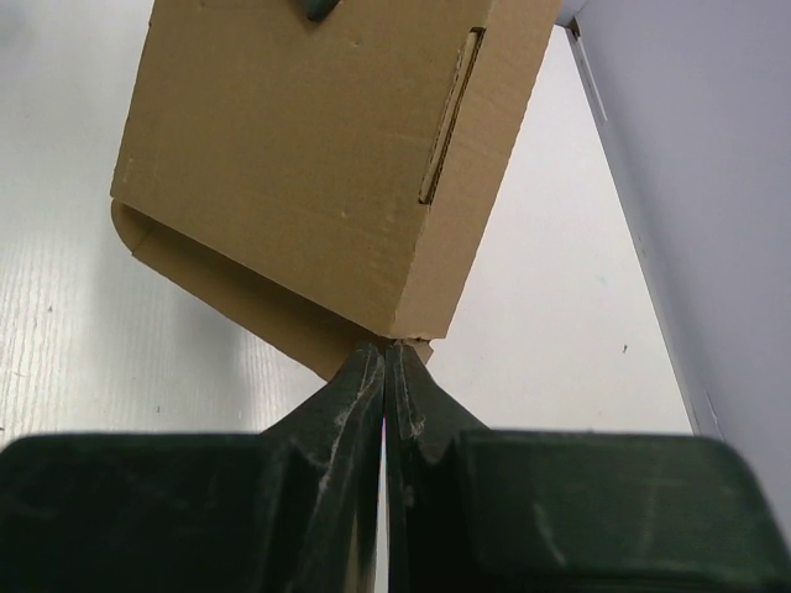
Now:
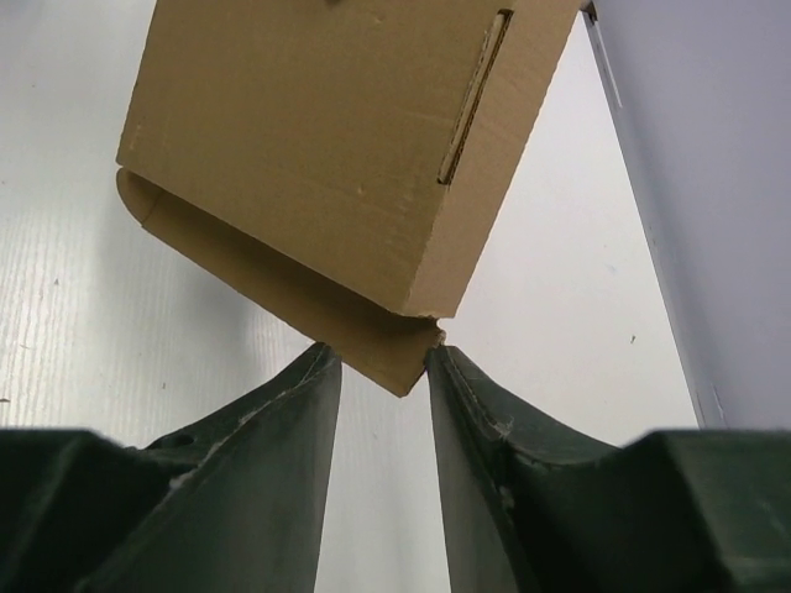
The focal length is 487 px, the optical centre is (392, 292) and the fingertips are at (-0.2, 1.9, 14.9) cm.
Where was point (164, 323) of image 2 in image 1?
[158, 348]
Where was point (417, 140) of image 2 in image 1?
[396, 161]
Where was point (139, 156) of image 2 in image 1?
[131, 188]
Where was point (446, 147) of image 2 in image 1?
[426, 167]
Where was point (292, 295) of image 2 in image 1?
[281, 323]
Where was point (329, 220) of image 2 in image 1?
[314, 245]
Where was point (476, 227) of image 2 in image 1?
[461, 246]
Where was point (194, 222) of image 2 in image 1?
[185, 254]
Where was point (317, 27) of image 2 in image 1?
[297, 54]
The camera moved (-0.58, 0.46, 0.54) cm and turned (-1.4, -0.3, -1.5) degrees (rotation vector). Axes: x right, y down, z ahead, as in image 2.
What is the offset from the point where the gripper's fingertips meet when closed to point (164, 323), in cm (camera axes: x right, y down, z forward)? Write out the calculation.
Same point in image 1: (158, 348)
Lens distortion: small
Without the rotation = (158, 348) rotated by (1.4, 0.3, 1.5) degrees = (160, 330)
Shift in y = 330 − 323 = 7 px, too small to triangulate
Estimated depth ≈ 35.7 cm
Right of the camera = (x − centre x) × depth ÷ focal length = (164 − 392) × 35.7 ÷ 487 = -16.7 cm
Down from the camera = (y − centre y) × depth ÷ focal length = (323 − 292) × 35.7 ÷ 487 = 2.3 cm
From the fingertips = (right, down, depth) − fingertips = (-16.7, 2.3, 35.7) − (-0.2, 1.9, 14.9) = (-16.5, 0.4, 20.8) cm
Between the fingers? no
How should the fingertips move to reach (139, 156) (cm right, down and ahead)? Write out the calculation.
Same point in image 1: (131, 188)
Lens distortion: small
Without the rotation = (131, 188) rotated by (1.4, 0.3, 1.5) degrees = (136, 169)
Shift in y = 169 − 156 = 13 px
Pixels from centre = 169 − 292 = -123 px
Depth = (focal length × move down − pixels from centre × move ahead) ÷ shift = (487 × 0.46 − (-123) × 0.54) ÷ 13 = (224.02 − (-66.42)) ÷ 13 = 290.44 ÷ 13 = 22.3 cm
Right of the camera = (x − centre x) × depth ÷ focal length = (139 − 392) × 22.3 ÷ 487 = -11.6 cm
Down from the camera = (y − centre y) × depth ÷ focal length = (156 − 292) × 22.3 ÷ 487 = -6.2 cm
From the fingertips = (right, down, depth) − fingertips = (-11.6, -6.2, 22.3) − (-0.2, 1.9, 14.9) = (-11.4, -8.1, 7.4) cm
Between the fingers? no
